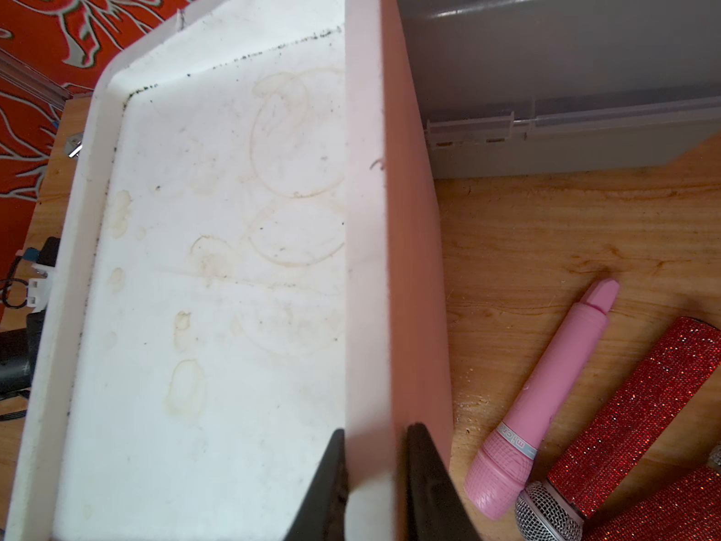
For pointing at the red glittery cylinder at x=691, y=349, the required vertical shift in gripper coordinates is down.
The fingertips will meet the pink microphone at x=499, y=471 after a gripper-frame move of 104 mm right, 188 mm down and 109 mm forward.
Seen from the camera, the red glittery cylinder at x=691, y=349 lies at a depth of 259 mm.
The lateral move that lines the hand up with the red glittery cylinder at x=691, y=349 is 260 mm right.
